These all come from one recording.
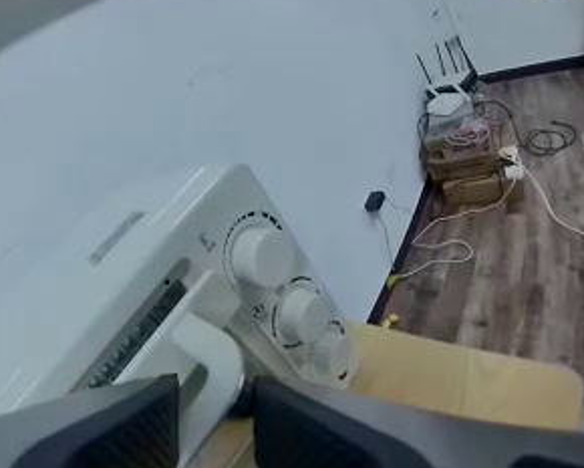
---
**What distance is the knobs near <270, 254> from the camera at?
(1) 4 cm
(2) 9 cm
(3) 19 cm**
(3) 19 cm

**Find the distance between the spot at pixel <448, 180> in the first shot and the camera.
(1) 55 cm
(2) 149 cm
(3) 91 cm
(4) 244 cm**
(2) 149 cm

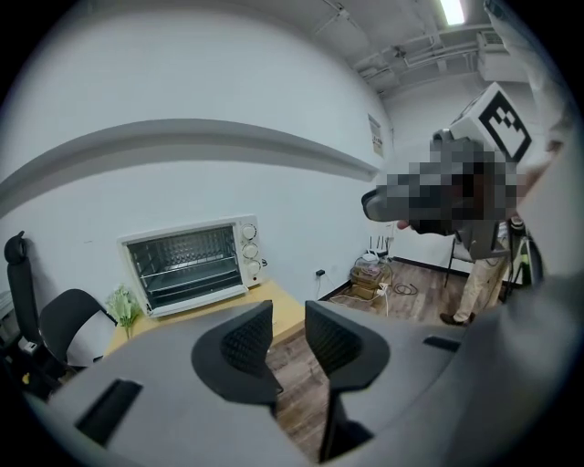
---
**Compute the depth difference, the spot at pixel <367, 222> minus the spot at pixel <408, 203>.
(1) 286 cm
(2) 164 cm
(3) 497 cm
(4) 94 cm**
(2) 164 cm

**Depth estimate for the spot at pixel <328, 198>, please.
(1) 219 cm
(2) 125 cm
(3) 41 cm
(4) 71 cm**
(2) 125 cm

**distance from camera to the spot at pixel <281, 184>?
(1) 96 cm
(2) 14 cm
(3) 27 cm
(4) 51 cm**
(1) 96 cm

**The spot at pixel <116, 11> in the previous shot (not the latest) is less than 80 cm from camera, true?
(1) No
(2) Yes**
(2) Yes

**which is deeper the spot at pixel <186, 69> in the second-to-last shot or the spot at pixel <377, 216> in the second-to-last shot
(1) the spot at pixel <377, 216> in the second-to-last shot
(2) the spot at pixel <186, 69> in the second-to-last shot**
(1) the spot at pixel <377, 216> in the second-to-last shot

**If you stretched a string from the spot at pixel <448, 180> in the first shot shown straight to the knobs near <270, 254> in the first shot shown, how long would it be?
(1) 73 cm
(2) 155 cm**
(2) 155 cm

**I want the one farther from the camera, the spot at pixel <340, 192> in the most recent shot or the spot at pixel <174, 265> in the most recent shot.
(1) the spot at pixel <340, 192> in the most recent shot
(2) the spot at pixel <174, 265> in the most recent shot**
(1) the spot at pixel <340, 192> in the most recent shot

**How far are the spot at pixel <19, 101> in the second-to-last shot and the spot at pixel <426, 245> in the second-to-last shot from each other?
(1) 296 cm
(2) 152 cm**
(2) 152 cm

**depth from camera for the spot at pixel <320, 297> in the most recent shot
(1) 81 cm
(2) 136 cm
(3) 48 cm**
(2) 136 cm

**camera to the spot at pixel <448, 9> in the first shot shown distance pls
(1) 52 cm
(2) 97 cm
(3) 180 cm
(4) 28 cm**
(3) 180 cm

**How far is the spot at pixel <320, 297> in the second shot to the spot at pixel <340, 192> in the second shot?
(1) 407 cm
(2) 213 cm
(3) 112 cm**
(3) 112 cm

